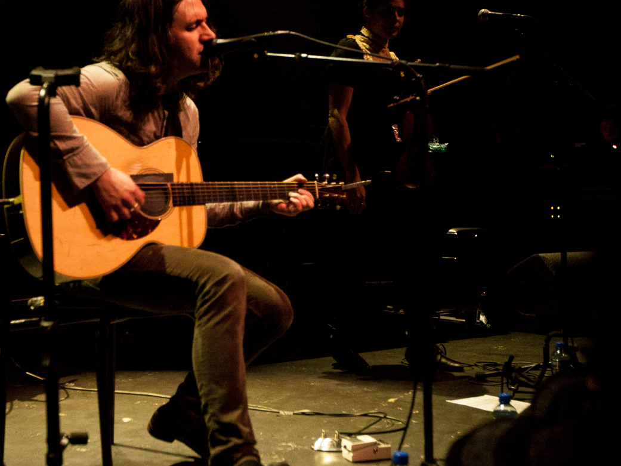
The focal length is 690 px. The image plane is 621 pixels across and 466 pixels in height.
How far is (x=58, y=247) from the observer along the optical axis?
2078 mm

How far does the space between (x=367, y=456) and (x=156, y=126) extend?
4.57ft

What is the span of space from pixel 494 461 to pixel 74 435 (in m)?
1.25

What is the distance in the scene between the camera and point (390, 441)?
8.78 ft

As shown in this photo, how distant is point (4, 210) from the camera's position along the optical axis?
7.03 feet

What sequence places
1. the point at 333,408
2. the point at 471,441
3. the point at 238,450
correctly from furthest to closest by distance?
the point at 333,408
the point at 238,450
the point at 471,441

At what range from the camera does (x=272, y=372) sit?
413cm

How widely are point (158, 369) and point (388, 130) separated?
198cm

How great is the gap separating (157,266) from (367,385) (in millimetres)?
1899

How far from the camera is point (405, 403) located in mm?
3325

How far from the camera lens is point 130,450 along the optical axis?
2.61 metres

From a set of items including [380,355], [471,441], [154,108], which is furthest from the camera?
[380,355]

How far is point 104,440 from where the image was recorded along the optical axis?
2.15 m

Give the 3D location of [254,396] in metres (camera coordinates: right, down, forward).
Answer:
(-0.28, 0.83, 3.47)

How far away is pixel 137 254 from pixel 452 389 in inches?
81.1

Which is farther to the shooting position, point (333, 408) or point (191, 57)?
point (333, 408)

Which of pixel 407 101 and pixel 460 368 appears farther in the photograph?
pixel 460 368

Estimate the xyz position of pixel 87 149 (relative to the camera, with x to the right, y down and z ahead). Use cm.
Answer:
(-67, -25, 207)

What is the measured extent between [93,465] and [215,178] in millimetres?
2885

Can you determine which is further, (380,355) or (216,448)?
(380,355)

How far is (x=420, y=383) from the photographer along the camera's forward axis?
3840 millimetres

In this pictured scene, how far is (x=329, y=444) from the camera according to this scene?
2.57m

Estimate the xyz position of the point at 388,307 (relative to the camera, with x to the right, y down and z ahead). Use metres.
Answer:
(0.66, 0.63, 5.81)
